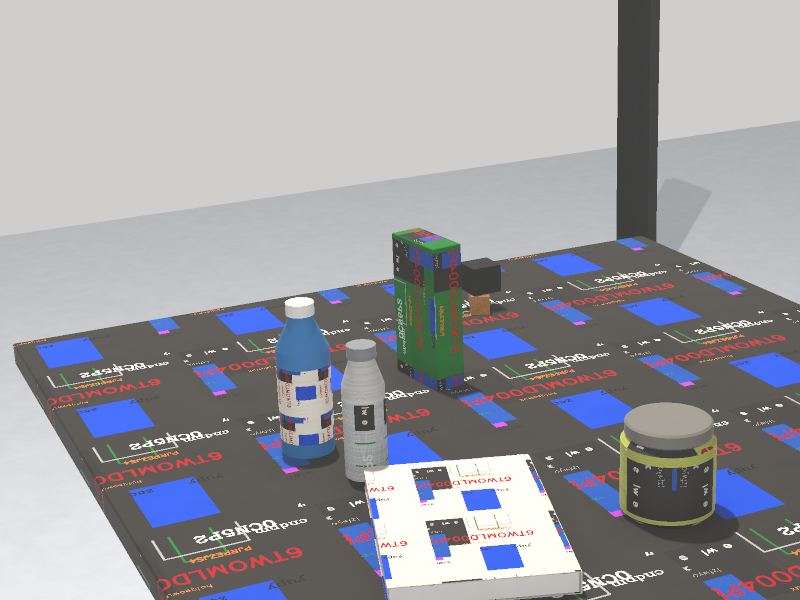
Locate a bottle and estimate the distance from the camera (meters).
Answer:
(304,384), 1.544 meters

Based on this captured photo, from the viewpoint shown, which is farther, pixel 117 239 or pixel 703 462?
pixel 117 239

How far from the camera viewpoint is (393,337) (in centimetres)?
191.3

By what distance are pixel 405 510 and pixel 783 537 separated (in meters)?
0.35

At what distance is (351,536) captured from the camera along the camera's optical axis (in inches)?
55.16

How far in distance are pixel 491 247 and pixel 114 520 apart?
13.168ft

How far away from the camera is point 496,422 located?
1.64 meters

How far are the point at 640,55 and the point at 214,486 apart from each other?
3449 mm

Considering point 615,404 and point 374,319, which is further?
point 374,319

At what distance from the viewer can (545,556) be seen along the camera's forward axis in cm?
130.5

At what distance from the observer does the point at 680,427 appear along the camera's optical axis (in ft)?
4.52

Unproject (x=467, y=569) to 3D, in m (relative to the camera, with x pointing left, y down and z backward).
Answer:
(-0.058, 0.231, -1.288)

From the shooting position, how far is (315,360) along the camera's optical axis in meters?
1.54

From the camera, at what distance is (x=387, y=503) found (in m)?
1.42

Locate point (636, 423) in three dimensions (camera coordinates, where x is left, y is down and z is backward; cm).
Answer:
(-21.9, 11.4, -139.0)

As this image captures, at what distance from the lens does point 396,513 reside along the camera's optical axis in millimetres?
1394

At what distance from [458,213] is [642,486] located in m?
4.53
